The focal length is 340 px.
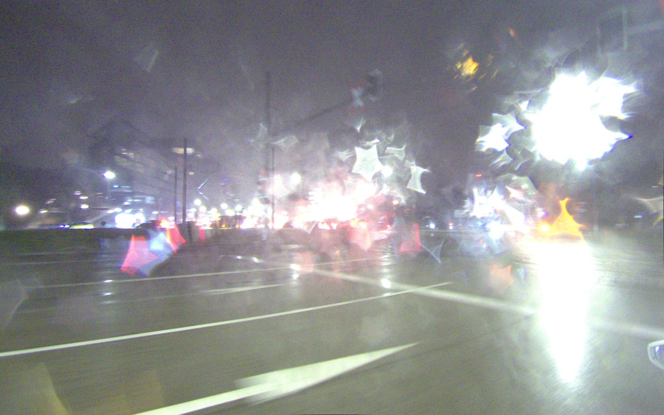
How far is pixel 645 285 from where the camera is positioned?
750 centimetres

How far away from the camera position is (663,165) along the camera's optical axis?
2516 centimetres

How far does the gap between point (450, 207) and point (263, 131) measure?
1370 inches

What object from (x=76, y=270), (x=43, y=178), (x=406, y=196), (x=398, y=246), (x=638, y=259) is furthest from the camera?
(x=43, y=178)

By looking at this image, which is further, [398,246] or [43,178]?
[43,178]

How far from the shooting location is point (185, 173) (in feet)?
106

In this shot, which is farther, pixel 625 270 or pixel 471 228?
pixel 471 228

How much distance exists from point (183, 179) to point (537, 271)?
3107 centimetres

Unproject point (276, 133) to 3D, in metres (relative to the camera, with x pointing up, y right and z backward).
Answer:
(3.74, -2.94, -17.34)

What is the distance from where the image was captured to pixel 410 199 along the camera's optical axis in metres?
52.4

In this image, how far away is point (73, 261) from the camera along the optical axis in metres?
10.1

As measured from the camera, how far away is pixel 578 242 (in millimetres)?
45994

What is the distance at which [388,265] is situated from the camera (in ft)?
33.4

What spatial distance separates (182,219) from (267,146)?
60.1 feet

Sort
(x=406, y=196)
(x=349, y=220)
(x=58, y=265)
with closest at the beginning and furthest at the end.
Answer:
(x=58, y=265) < (x=349, y=220) < (x=406, y=196)

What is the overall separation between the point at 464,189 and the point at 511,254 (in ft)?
113

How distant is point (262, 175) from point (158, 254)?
6.83 metres

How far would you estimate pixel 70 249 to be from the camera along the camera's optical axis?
12364mm

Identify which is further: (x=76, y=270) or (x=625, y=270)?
(x=625, y=270)

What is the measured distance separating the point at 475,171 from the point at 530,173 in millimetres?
7787

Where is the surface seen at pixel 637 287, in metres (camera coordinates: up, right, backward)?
(-1.59, 6.49, -7.30)

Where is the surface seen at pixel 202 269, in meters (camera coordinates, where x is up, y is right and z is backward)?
(-1.51, -3.46, -8.94)

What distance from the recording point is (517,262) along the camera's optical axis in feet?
36.3
